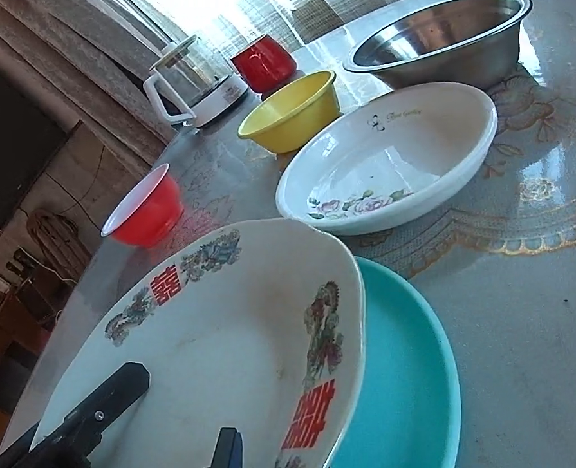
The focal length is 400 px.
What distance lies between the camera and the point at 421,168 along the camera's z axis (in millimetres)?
245

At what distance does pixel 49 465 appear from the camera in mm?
114

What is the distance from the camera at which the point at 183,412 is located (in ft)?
0.557

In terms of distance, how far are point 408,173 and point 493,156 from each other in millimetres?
57

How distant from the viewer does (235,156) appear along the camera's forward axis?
491 millimetres

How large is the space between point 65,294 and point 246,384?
231.7cm

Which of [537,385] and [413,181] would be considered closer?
[537,385]

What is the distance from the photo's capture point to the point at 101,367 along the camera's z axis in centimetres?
19.7

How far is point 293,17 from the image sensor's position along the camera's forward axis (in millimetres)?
1058

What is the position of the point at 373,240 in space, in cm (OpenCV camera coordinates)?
(4.8, 0.3, 22.1)

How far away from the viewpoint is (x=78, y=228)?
1.822 meters

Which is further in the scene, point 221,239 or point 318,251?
point 221,239

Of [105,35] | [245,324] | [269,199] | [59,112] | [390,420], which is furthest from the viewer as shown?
[59,112]

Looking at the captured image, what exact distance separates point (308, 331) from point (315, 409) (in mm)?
50

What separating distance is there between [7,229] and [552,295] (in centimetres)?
251.3

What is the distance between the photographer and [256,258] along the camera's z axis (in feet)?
0.616

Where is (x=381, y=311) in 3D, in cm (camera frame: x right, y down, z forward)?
(4.1, 3.3, 16.8)

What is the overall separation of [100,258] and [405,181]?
522 mm

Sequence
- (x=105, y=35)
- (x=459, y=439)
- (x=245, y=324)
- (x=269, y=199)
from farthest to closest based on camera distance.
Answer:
(x=105, y=35)
(x=269, y=199)
(x=245, y=324)
(x=459, y=439)

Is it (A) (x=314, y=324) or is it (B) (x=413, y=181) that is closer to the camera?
(A) (x=314, y=324)

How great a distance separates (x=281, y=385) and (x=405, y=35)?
1.110ft

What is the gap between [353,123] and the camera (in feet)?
0.993

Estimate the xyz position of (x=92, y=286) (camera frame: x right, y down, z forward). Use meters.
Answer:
(-0.280, 0.065, 0.516)
